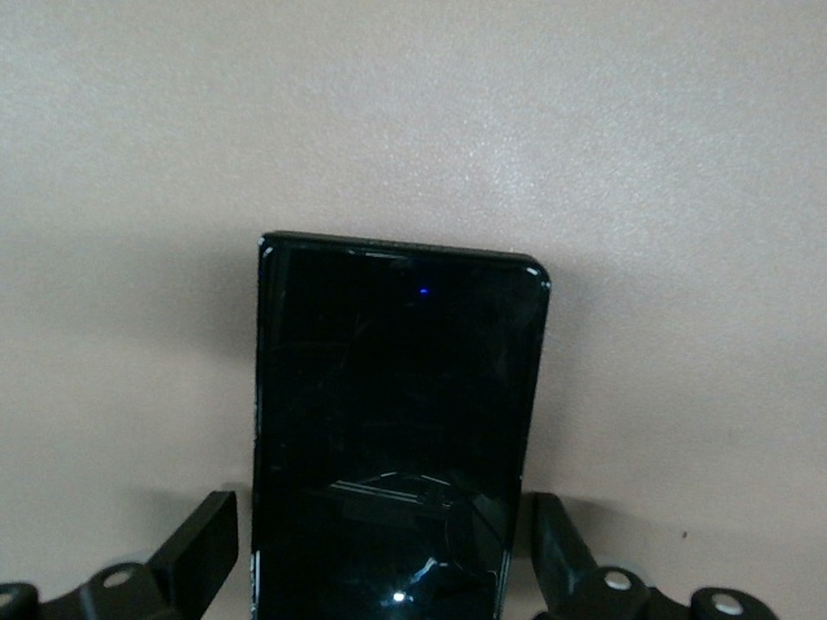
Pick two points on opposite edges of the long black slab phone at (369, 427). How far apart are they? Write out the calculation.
Physical size ≈ 6.9 cm
Endpoints: (256, 425), (527, 432)
Size in pixels = √((527 − 256)² + (432 − 425)²) = 271 px
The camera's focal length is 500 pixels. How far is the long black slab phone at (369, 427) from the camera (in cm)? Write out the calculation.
Depth = focal length × physical size / size in pixels = 500 × 6.9 / 271 = 12.7 cm
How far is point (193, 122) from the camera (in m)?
0.129
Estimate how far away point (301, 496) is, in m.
0.130
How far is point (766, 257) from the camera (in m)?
0.125
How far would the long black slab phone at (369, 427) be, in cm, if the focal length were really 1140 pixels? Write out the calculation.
Depth = focal length × physical size / size in pixels = 1140 × 6.9 / 271 = 29.0 cm
